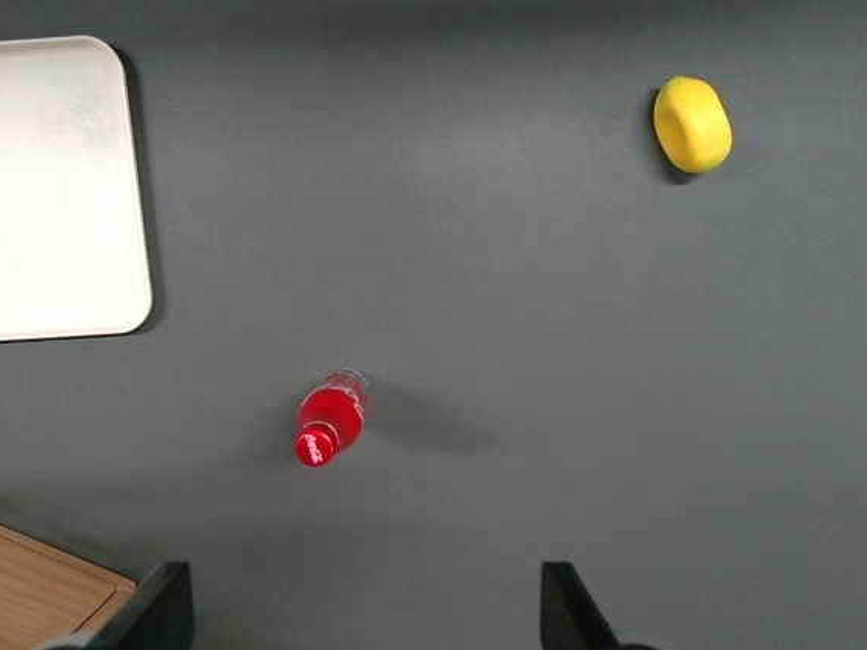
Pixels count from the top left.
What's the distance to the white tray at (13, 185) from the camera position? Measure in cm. 55.3 cm
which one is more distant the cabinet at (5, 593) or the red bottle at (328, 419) The cabinet
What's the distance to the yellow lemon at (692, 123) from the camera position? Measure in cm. 49.2 cm
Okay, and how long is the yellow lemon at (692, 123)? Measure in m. 0.085 m
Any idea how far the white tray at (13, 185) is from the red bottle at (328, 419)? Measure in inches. 15.5 in
